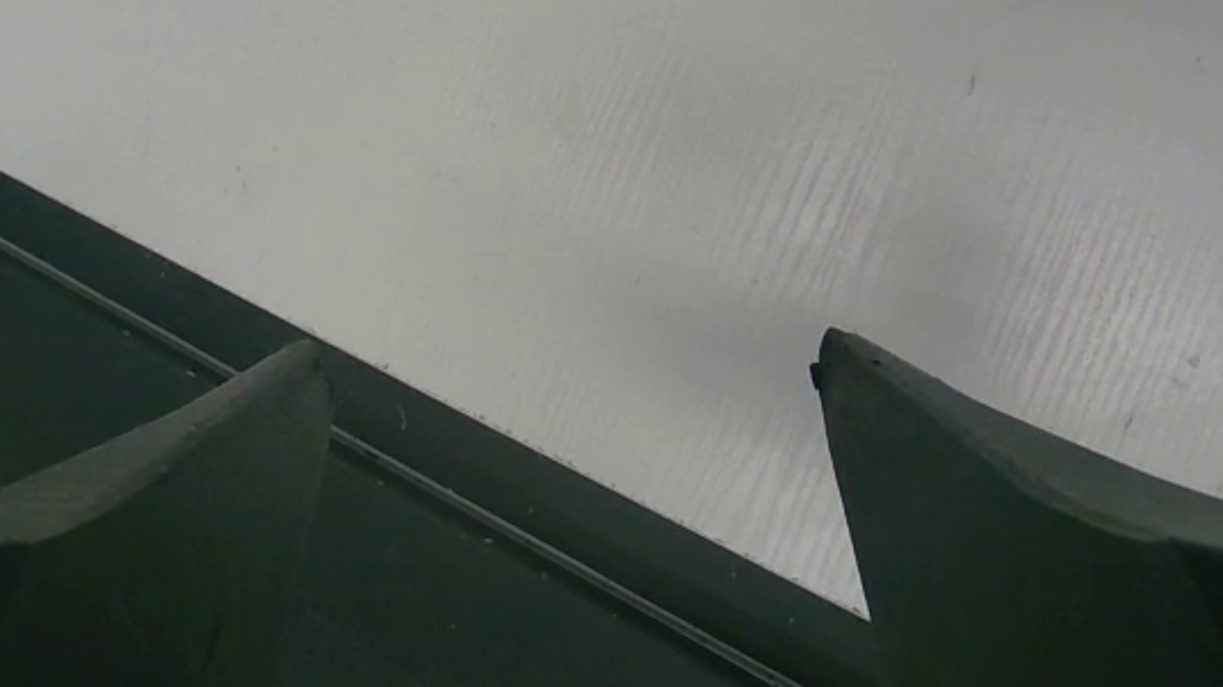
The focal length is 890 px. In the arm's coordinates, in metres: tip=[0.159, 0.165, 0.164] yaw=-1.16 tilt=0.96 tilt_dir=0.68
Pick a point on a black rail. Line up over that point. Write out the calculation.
Black rail: at (535, 601)
Going straight down, the gripper lands at: (744, 314)
Error right in the picture ~ -0.073 m
Error up in the picture ~ -0.101 m
Picture right, in the arm's axes = (cos(yaw), sin(yaw)) = (cos(-1.16), sin(-1.16)) = (0.399, -0.917)
Picture up, in the arm's axes = (-sin(yaw), cos(yaw)) = (0.917, 0.399)
Move = error right * picture right + error up * picture up = -0.073 * (0.399, -0.917) + (-0.101) * (0.917, 0.399) = (-0.122, 0.027) m
Target = tip + move = (0.159, 0.165) + (-0.122, 0.027) = (0.037, 0.192) m
Length of the move = sqrt((-0.122)**2 + 0.027**2) = 0.125 m
Lined up before moving (within 0.02 m)? 0.125 >= 0.02, so no
